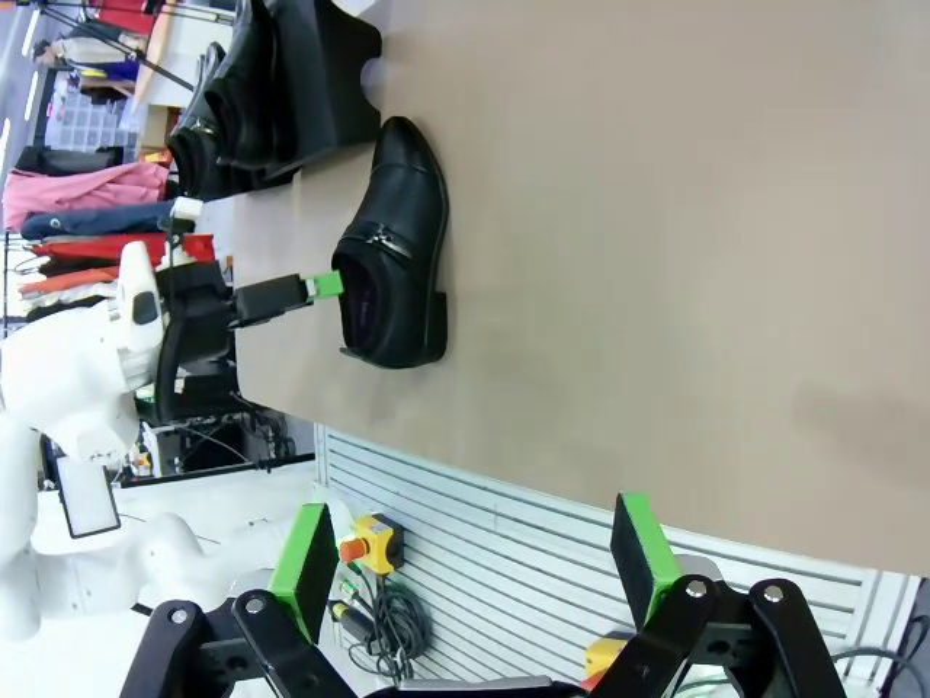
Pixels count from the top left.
Before the grasp: does the shoe fit within a 6 cm grip aperture?
=> Nope
Please give distance of the shoe @ [394, 240] from the black stand @ [327, 87]. A rough figure will do.
=> 23 cm
